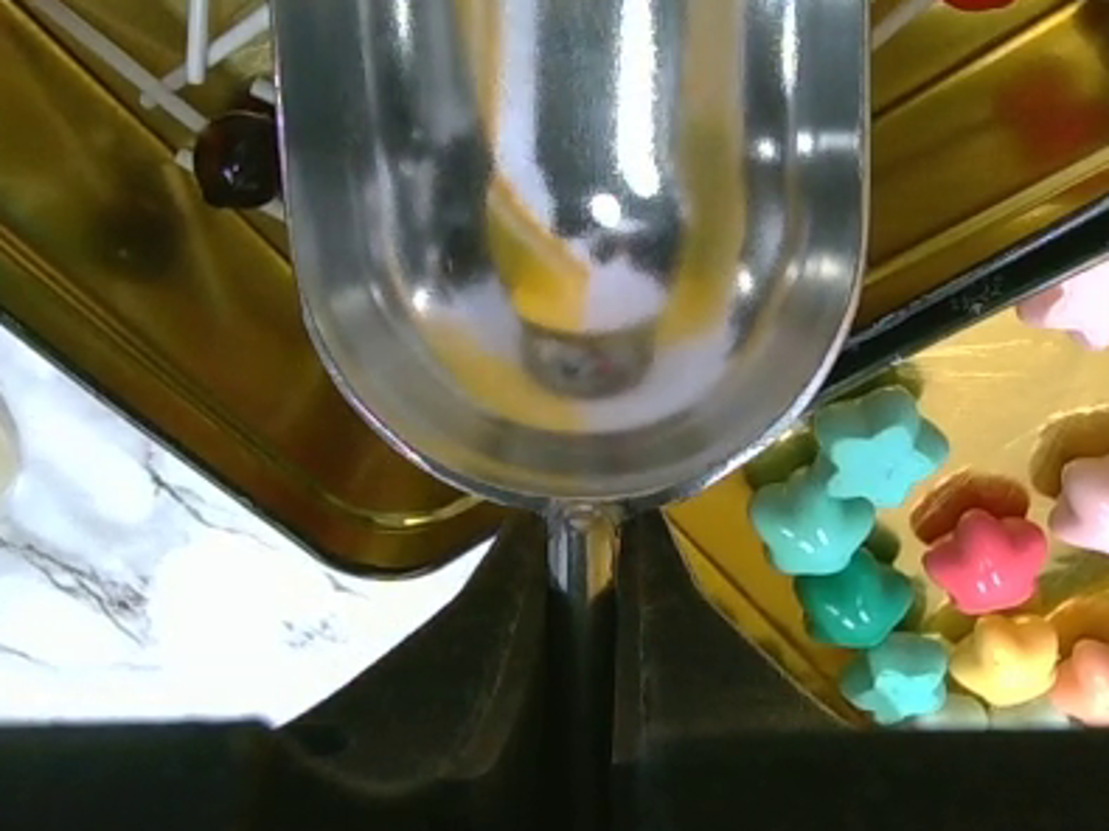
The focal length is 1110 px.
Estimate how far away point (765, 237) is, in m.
0.115
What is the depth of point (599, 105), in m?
0.108
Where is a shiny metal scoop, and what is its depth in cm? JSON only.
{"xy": [565, 68], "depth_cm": 10.6}
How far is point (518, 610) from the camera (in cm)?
10.1
